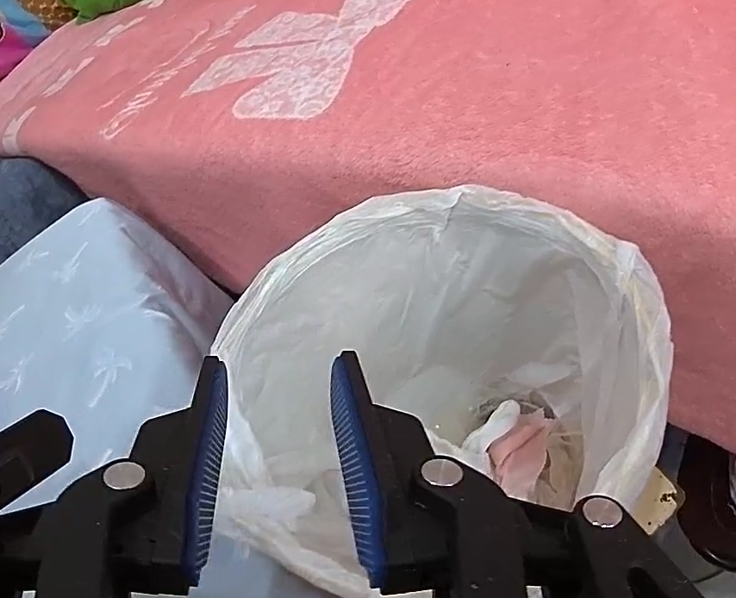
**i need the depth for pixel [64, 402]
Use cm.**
35.2

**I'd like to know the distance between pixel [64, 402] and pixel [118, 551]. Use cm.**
34.6

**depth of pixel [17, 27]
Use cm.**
92.6

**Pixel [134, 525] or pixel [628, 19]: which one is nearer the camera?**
pixel [134, 525]

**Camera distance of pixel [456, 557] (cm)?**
6.9

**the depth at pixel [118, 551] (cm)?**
6.7

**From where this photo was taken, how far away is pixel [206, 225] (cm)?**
53.9

